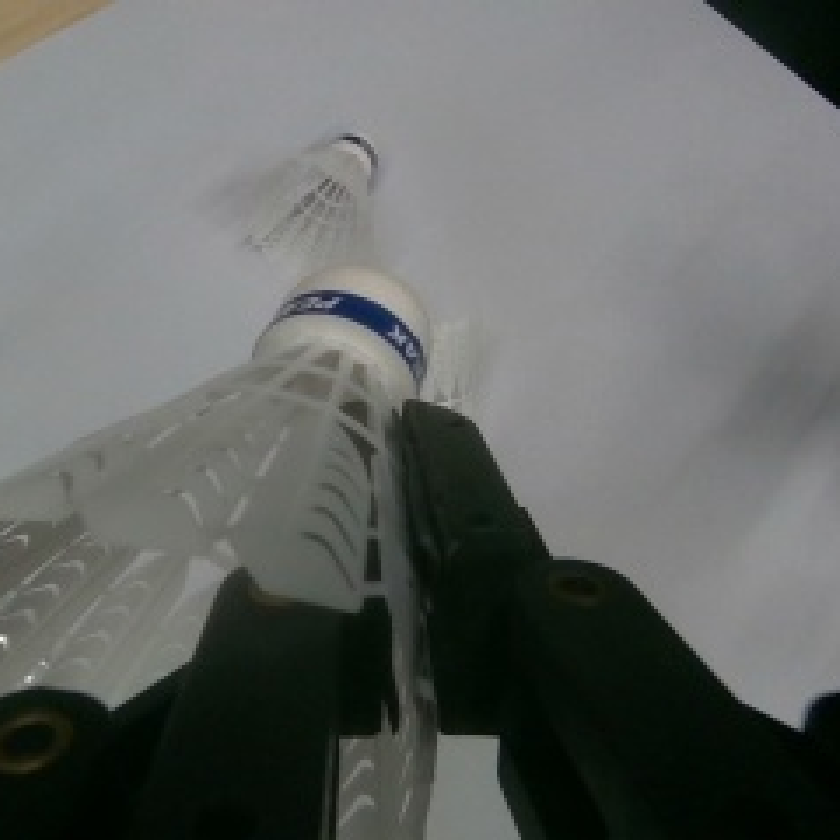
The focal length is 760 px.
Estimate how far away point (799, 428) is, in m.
0.383
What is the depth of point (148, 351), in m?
0.346
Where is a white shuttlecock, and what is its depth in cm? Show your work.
Pixel: (313, 218)
Edge pixels: (263, 199), (367, 207)
Size in the image = sqrt((367 - 263)**2 + (207 - 199)**2) = 104 px
Real size ~ 5.2 cm
Distance = focal length * real size / size in the image = 760 * 5.2 / 104 = 38.0 cm
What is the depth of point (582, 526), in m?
0.350
